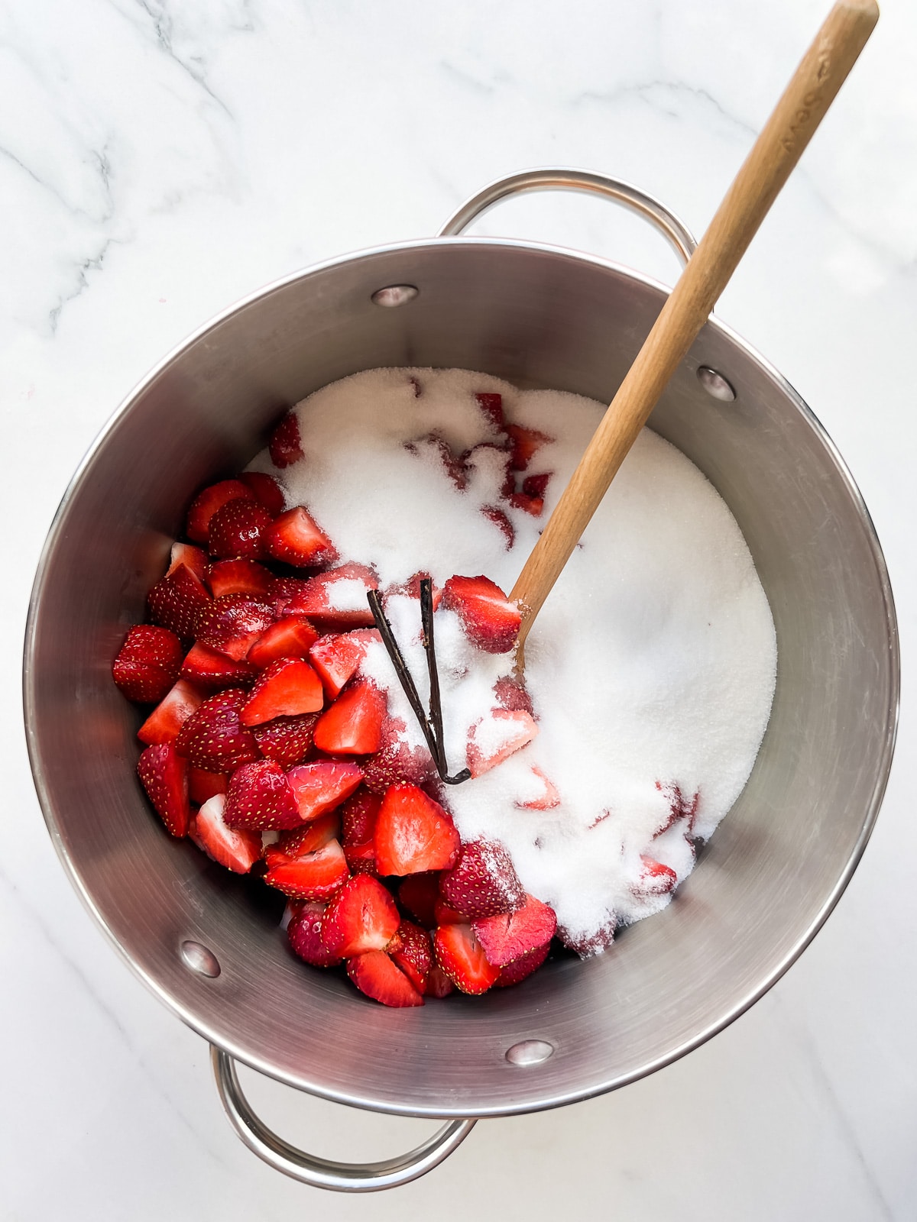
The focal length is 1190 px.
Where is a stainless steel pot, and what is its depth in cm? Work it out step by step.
Position in the image: (238, 919)
Edges: (384, 1183), (553, 171)
Size in the image = √((553 − 384)² + (1183 − 171)²) = 1026 px
Actual size ≈ 33.6 cm
Distance from the camera = focal length × actual size ÷ size in the image = 1190 × 33.6 ÷ 1026 = 39.0 cm
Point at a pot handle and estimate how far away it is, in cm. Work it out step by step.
Position in the image: (325, 1166)
Edges: (228, 1115), (435, 1166)
Size in the image = √((435 − 228)² + (1166 − 1115)²) = 213 px
Actual size ≈ 7.1 cm
Distance from the camera = focal length × actual size ÷ size in the image = 1190 × 7.1 ÷ 213 = 39.7 cm
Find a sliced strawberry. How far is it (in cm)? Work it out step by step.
Position in the image: (413, 834)
Edges: (389, 787), (434, 869)
Size in the image = √((434 − 389)² + (869 − 787)²) = 94 px
Actual size ≈ 3.1 cm
Distance from the camera = focal length × actual size ÷ size in the image = 1190 × 3.1 ÷ 94 = 39.2 cm
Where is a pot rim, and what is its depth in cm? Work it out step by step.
Position in the image: (554, 1097)
Edges: (40, 560), (878, 810)
Size in the image = √((878 − 40)² + (810 − 560)²) = 874 px
Actual size ≈ 26.8 cm
Distance from the camera = focal length × actual size ÷ size in the image = 1190 × 26.8 ÷ 874 = 36.5 cm
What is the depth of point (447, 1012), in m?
0.399
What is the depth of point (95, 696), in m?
0.393
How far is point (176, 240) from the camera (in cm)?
45.1
